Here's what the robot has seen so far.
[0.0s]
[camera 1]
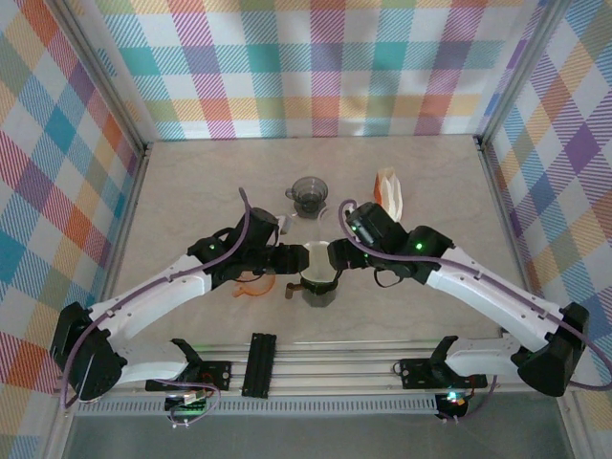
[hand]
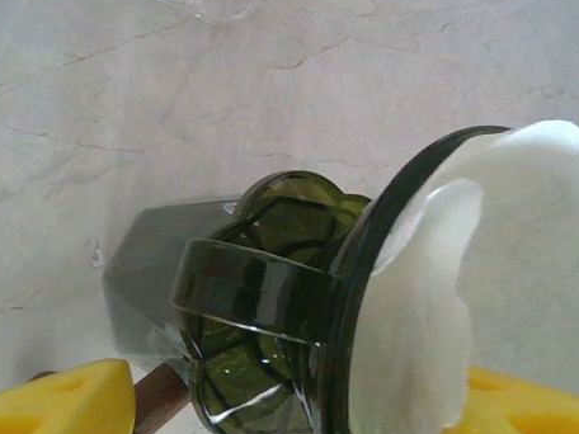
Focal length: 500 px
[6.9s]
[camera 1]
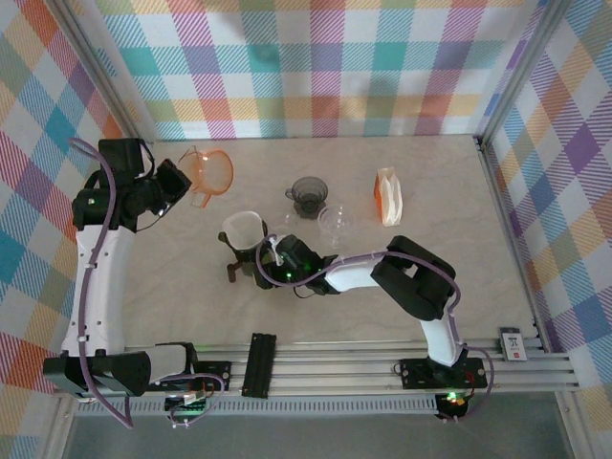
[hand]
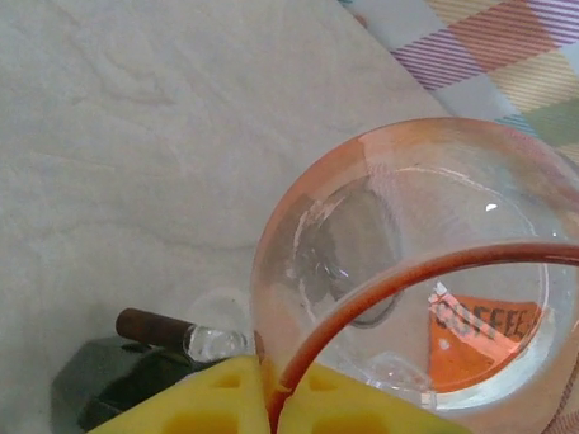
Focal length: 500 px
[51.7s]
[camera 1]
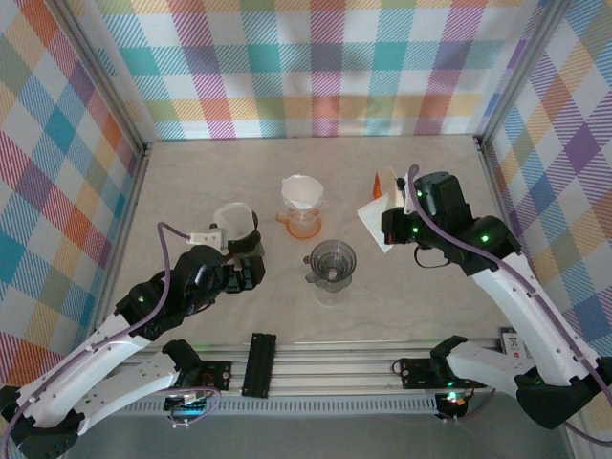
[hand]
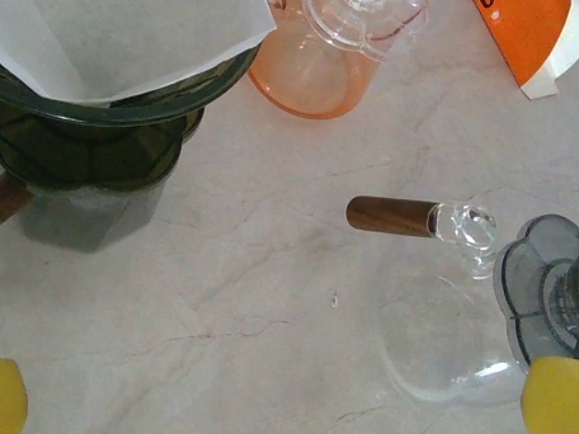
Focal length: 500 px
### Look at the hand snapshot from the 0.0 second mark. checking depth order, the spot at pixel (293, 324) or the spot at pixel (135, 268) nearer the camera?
the spot at pixel (293, 324)

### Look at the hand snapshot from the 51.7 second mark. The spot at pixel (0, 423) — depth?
3.4 inches

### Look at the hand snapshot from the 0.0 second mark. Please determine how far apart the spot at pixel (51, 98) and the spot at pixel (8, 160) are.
1.3 inches

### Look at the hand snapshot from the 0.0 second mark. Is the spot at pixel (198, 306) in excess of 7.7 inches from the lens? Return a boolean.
false

